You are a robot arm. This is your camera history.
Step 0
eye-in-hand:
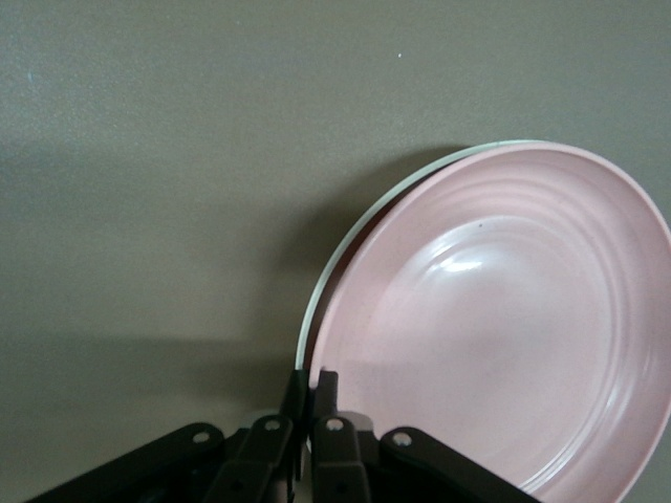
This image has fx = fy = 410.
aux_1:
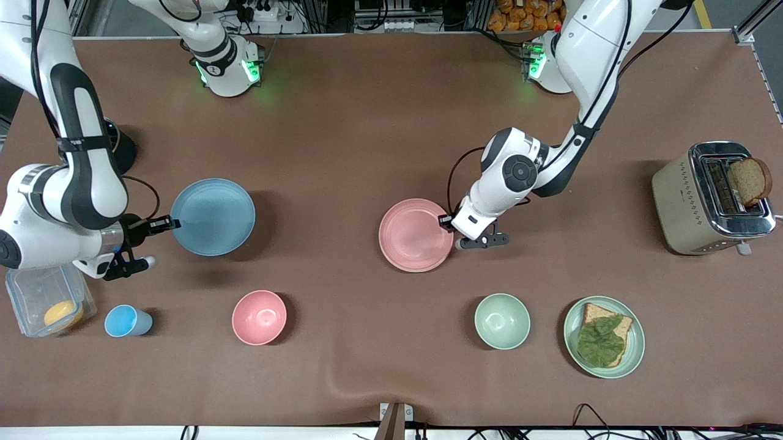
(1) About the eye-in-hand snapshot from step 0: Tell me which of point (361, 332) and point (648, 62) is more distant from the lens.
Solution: Point (648, 62) is further away.
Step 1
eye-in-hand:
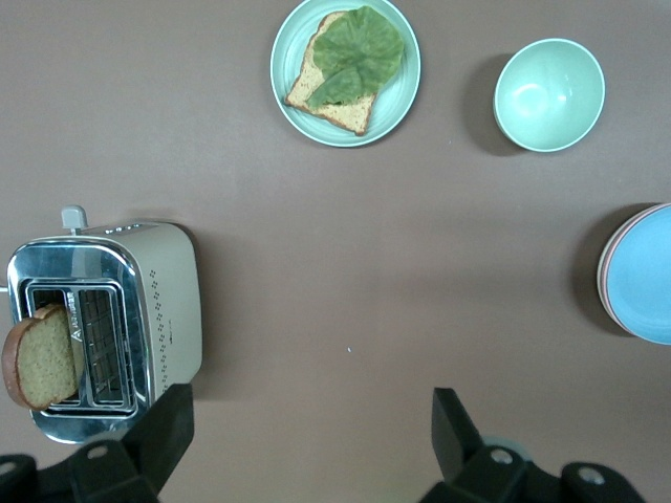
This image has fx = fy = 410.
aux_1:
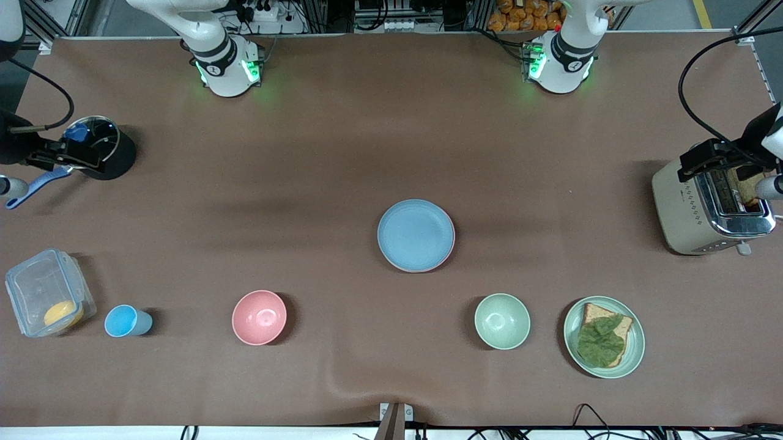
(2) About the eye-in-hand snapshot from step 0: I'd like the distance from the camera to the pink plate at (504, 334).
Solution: Looks like 18.1 centimeters.
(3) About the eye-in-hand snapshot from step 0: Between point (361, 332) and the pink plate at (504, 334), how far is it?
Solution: Close to 6.9 centimeters.
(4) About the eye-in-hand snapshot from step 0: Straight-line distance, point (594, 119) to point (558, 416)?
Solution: It comes to 14.6 centimeters.
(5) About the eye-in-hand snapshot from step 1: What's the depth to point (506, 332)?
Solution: The depth is 61.6 centimeters.
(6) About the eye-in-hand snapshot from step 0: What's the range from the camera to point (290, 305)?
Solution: Depth: 18.3 centimeters.
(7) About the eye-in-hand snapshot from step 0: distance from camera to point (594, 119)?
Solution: That's 19.9 centimeters.
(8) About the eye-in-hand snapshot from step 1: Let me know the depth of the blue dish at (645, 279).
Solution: Looks like 57.3 centimeters.
